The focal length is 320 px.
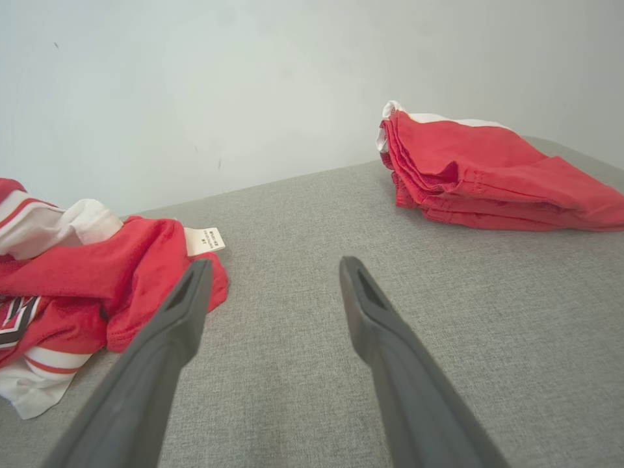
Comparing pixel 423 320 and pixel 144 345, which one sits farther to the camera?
pixel 423 320

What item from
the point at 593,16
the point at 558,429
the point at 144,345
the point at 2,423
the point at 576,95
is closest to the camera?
the point at 144,345

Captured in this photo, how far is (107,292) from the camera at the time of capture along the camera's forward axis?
0.203 m

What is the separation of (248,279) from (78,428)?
0.202 m

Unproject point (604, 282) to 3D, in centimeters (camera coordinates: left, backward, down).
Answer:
(-18.6, -20.6, 3.1)

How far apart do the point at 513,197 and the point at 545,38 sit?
1.575ft

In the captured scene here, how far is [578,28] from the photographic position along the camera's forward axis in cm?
53.1

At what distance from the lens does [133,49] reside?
0.491 metres

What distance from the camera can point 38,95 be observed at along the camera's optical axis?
1.646 feet

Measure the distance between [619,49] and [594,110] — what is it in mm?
99

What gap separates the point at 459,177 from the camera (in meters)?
0.226

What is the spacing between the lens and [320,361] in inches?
7.23

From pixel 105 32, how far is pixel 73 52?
0.206 ft

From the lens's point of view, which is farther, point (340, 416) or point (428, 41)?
point (428, 41)

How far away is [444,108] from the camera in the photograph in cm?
57.7

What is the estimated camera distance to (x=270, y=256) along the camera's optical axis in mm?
275

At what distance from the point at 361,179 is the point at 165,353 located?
13.52 inches

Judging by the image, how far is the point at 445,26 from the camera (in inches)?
20.44

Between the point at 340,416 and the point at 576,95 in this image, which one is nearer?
the point at 340,416

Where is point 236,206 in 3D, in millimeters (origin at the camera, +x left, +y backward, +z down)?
(91, -384, -33)

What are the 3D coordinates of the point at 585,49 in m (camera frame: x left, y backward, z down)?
(-0.446, -0.546, -0.301)

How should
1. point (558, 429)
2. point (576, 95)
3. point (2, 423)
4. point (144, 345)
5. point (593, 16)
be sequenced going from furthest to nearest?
point (576, 95) → point (593, 16) → point (2, 423) → point (558, 429) → point (144, 345)

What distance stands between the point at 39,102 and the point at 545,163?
716mm
